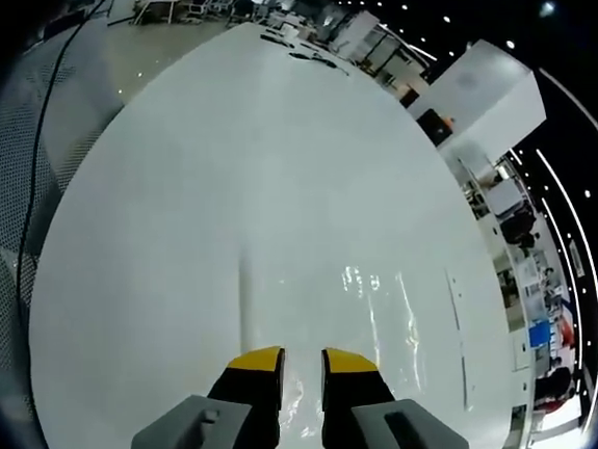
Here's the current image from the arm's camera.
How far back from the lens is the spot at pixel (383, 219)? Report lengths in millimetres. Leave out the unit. 314
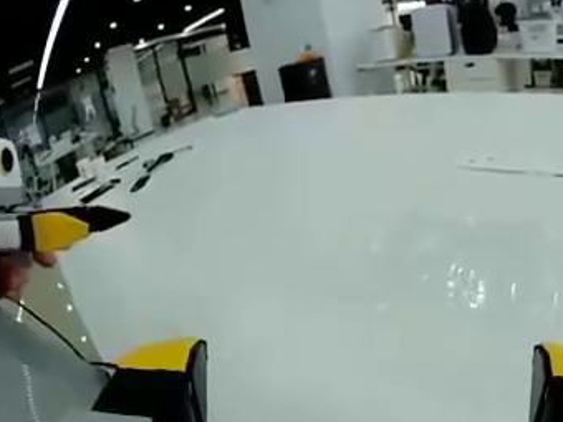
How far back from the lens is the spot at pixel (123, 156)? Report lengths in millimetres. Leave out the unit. 1613
